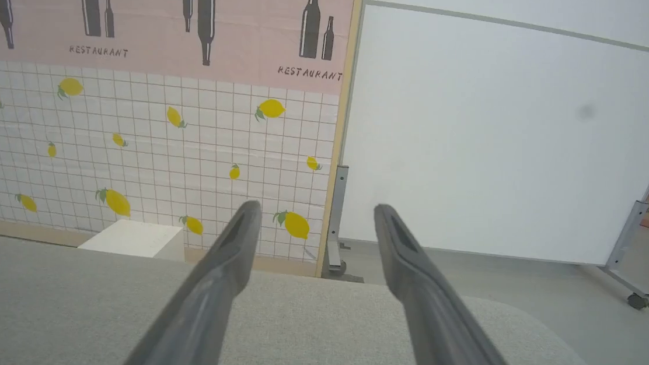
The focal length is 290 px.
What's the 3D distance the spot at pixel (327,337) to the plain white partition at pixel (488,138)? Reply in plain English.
A straight line from the spot at pixel (327,337) to the plain white partition at pixel (488,138) would be 85.6 cm long.
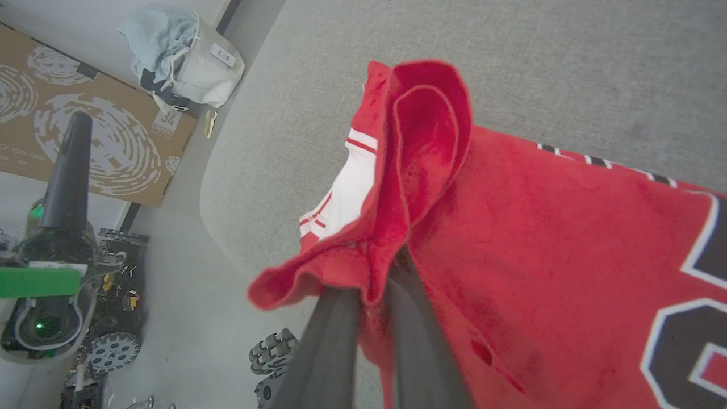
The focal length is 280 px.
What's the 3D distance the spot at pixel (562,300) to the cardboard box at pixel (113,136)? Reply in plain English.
A straight line from the spot at pixel (562,300) to the cardboard box at pixel (113,136) would be 167.4 cm long.
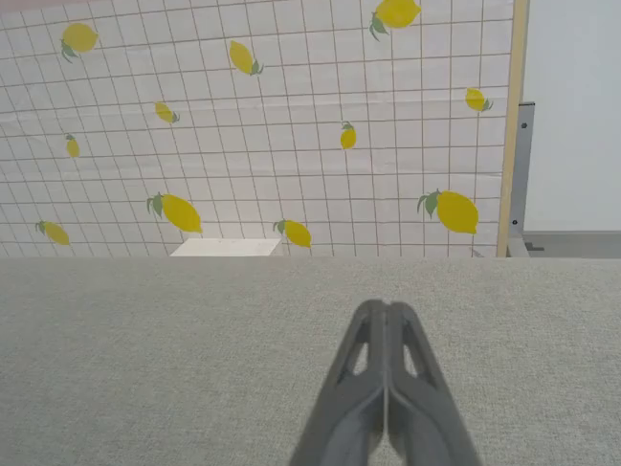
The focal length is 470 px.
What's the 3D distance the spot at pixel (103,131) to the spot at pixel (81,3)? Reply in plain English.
A straight line from the spot at pixel (103,131) to the spot at pixel (81,3) would be 21.7 cm long.
